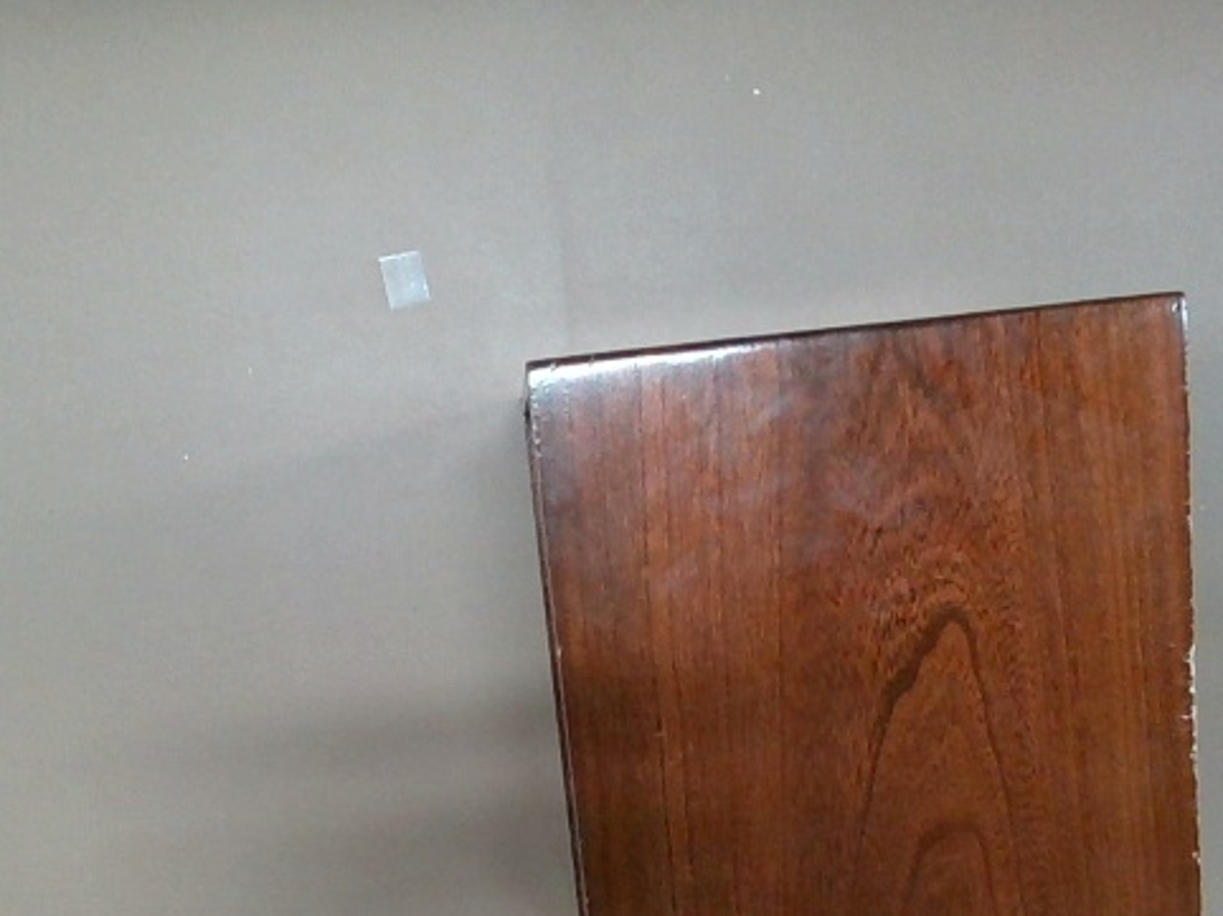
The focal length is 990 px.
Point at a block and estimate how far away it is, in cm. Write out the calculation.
Location: (869, 569)
Edges: (564, 768), (1192, 699)
Size in pixels = sqrt((1192 - 564)^2 + (768 - 699)^2) = 632 px
Actual size ≈ 25.6 cm
Depth = focal length * actual size / size in pixels = 990 * 25.6 / 632 = 40.1 cm
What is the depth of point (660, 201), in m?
0.571
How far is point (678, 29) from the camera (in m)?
0.558
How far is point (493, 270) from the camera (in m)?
0.574
